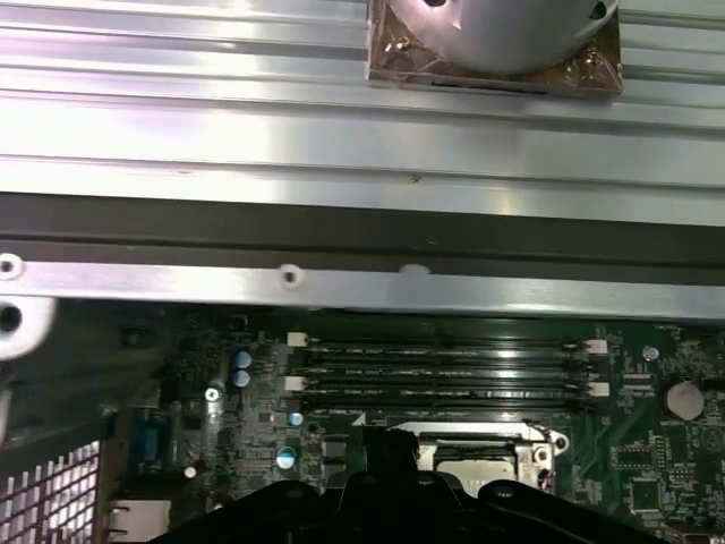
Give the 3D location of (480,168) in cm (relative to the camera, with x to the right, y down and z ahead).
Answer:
(7.2, -6.6, 26.8)

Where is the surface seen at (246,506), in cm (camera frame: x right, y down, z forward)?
(-2.5, 4.9, 9.7)

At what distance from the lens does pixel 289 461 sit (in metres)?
0.214

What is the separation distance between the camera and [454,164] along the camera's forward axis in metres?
0.267

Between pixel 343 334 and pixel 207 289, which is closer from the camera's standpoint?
pixel 207 289

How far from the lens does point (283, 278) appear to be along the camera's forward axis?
0.268ft

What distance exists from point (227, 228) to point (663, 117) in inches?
12.21

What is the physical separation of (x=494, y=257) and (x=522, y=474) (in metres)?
0.178

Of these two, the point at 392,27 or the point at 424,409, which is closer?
the point at 424,409

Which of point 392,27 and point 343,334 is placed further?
point 392,27

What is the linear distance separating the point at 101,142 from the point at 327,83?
13.4cm

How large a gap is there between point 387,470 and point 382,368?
104 millimetres

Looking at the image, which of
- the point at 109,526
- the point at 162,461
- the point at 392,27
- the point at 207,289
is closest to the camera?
the point at 207,289

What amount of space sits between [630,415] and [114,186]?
1.003 feet

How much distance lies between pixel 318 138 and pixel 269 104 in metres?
0.036

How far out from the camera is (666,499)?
0.231 m

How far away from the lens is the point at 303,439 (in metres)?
0.223

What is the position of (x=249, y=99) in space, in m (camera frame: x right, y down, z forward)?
(-0.065, -0.104, 0.260)

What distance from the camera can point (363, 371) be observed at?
0.227 m

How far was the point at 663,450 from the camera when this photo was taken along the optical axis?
0.770ft

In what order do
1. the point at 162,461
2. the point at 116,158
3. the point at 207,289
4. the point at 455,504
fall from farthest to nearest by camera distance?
1. the point at 116,158
2. the point at 162,461
3. the point at 455,504
4. the point at 207,289

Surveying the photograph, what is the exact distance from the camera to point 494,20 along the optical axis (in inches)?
9.65

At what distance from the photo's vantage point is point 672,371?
241 mm
